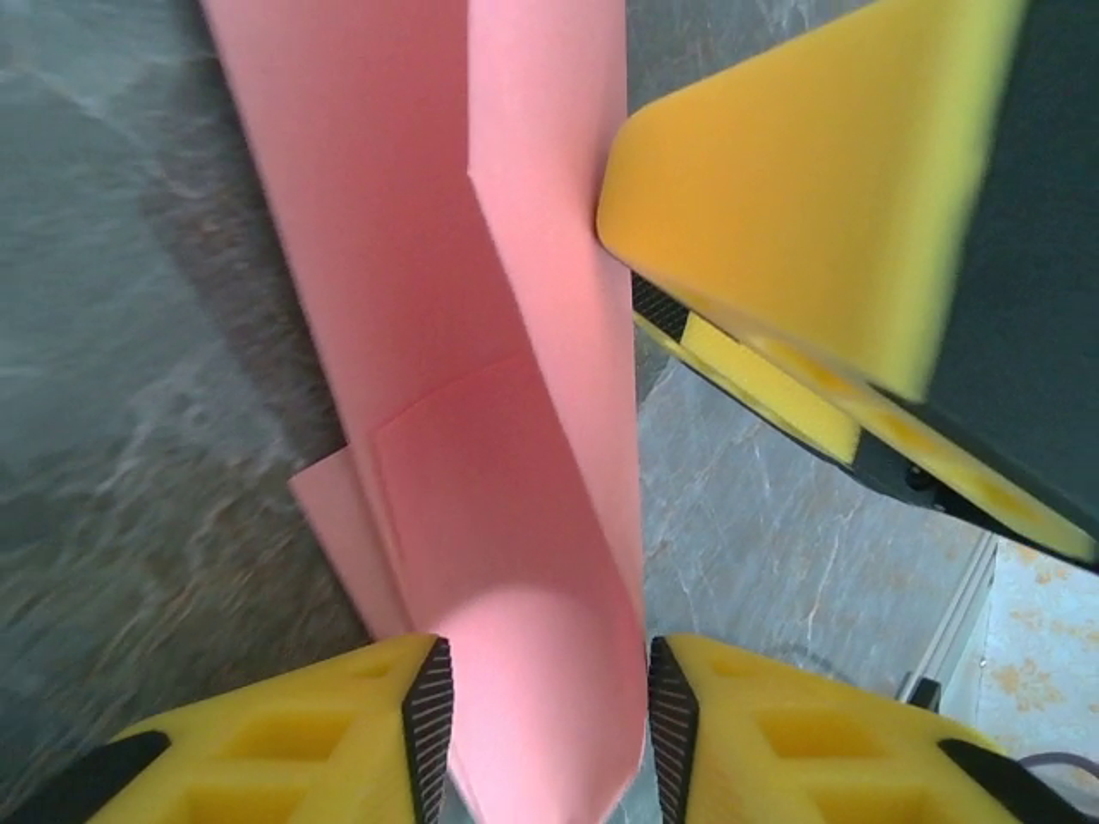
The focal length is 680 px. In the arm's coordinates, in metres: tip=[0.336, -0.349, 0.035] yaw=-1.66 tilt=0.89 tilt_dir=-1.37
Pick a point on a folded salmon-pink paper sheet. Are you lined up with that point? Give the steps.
Folded salmon-pink paper sheet: at (498, 428)
Where the gripper would land, going straight down: (472, 625)
Offset right in the picture: about 0.003 m
Offset up in the picture: about 0.031 m
Picture right, in the arm's axes = (cos(yaw), sin(yaw)) = (cos(-1.66), sin(-1.66)) = (-0.089, -0.996)
Picture up, in the arm's axes = (-sin(yaw), cos(yaw)) = (0.996, -0.089)
Move = offset right * picture right + offset up * picture up = 0.003 * (-0.089, -0.996) + 0.031 * (0.996, -0.089) = (0.031, -0.006) m
Target = tip + move = (0.336, -0.349) + (0.031, -0.006) = (0.367, -0.355) m
Distance to move = sqrt(0.031^2 + (-0.006)^2) = 0.032 m
Lined up (within 0.02 m)? 0.032 >= 0.02, so no
